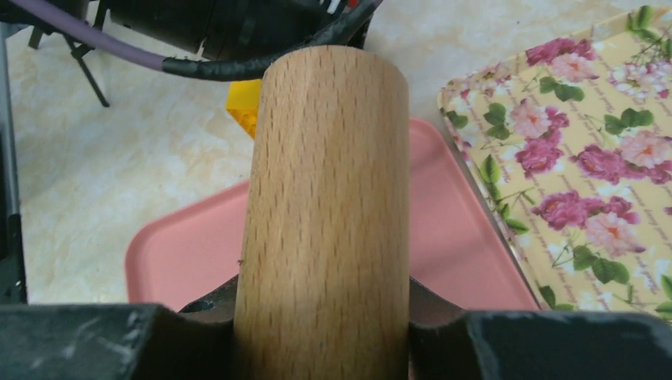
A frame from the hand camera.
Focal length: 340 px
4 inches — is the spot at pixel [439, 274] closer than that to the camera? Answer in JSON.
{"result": false}
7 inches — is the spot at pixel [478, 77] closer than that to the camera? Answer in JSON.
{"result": false}
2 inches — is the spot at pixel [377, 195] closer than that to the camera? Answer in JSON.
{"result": false}
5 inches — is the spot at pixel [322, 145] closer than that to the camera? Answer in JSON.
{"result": true}
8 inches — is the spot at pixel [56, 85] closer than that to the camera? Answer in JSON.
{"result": false}
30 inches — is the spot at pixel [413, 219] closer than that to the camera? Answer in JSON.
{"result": true}
